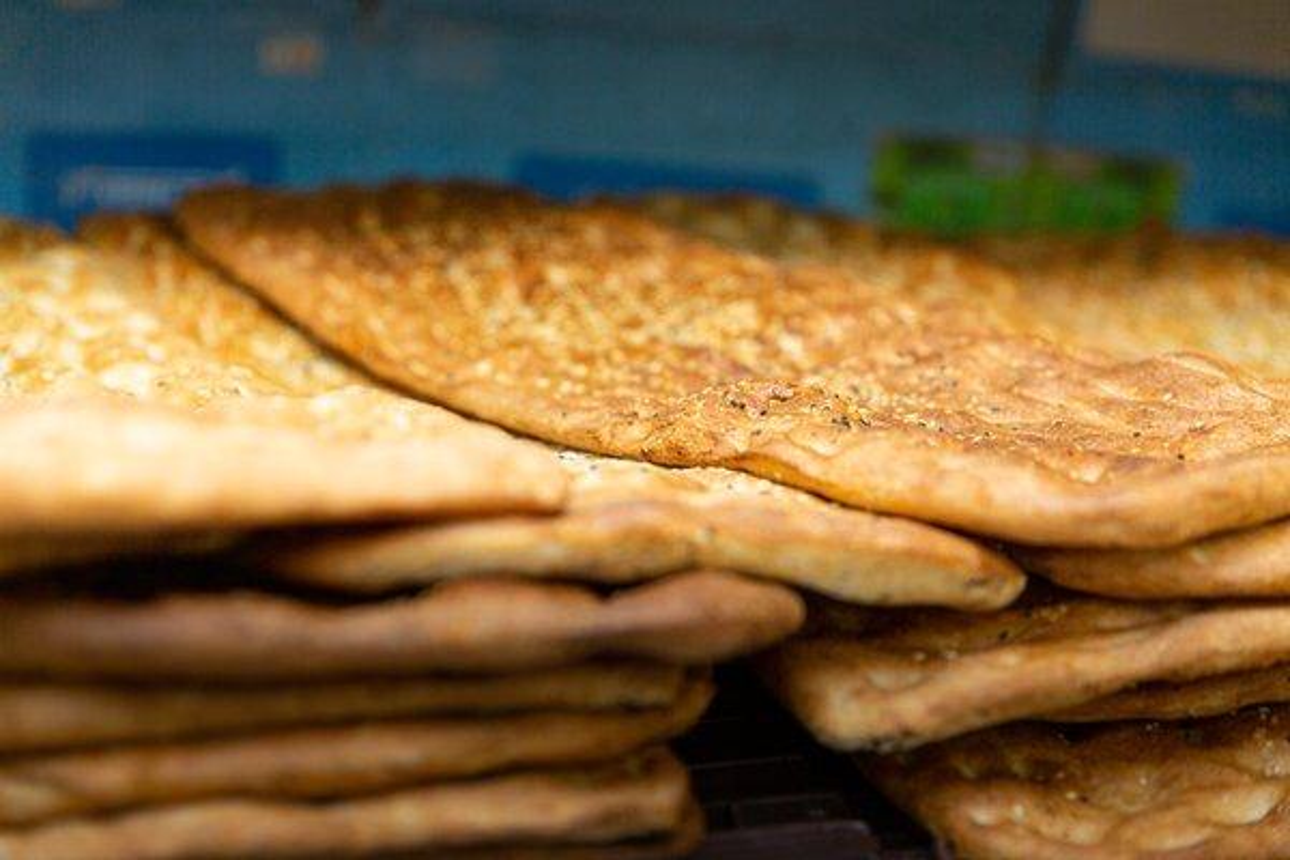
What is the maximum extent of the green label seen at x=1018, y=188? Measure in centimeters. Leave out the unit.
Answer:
15.0
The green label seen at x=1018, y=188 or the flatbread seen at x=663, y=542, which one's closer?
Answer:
flatbread
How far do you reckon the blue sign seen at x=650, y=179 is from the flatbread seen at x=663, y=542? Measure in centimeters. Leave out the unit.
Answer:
42.0
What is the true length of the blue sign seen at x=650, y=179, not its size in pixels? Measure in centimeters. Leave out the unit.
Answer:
13.8
